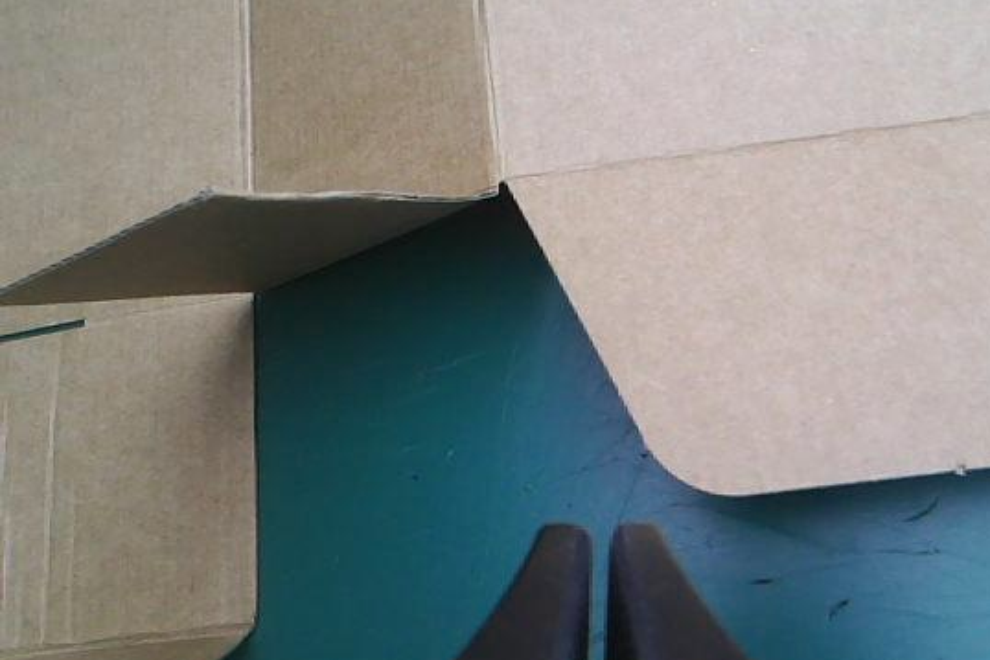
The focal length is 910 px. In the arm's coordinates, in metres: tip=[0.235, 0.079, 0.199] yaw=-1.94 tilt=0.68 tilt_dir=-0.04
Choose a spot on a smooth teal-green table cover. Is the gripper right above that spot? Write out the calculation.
Smooth teal-green table cover: pixel (976, 624)
Going straight down, the gripper lands at: (706, 598)
Error right in the image ~ 0.064 m
Error up in the image ~ -0.004 m
Image right, in the arm's axes = (cos(yaw), sin(yaw)) = (cos(-1.94), sin(-1.94)) = (-0.361, -0.933)
Image up, in the arm's axes = (-sin(yaw), cos(yaw)) = (0.933, -0.361)
Move = error right * image right + error up * image up = 0.064 * (-0.361, -0.933) + (-0.004) * (0.933, -0.361) = (-0.027, -0.058) m
New position = tip + move = (0.235, 0.079) + (-0.027, -0.058) = (0.208, 0.021) m
Length of the move = sqrt((-0.027)**2 + (-0.058)**2) = 0.064 m
Lined up (within 0.02 m)? 0.064 >= 0.02, so no
